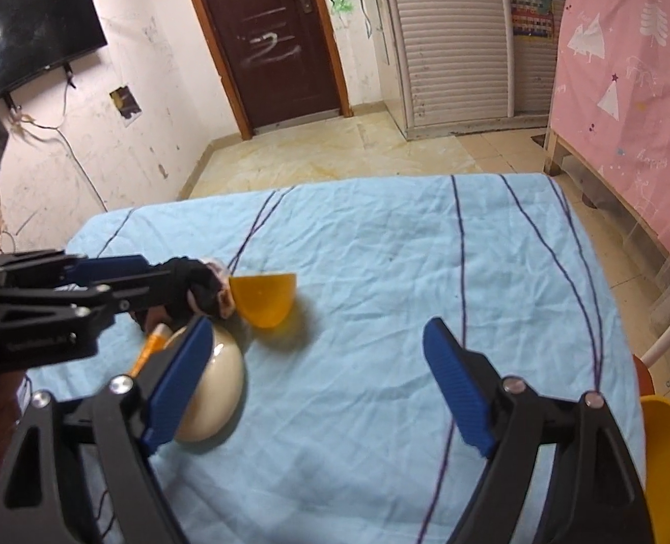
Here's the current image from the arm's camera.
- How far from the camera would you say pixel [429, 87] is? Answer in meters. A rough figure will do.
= 1.53
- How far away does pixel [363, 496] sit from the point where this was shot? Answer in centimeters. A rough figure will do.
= 12
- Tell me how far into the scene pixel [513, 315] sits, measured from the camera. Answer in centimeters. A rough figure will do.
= 16
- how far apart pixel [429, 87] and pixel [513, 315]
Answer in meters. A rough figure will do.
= 1.80
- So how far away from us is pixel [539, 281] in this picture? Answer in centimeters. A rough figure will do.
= 17
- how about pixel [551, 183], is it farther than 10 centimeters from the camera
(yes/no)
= yes
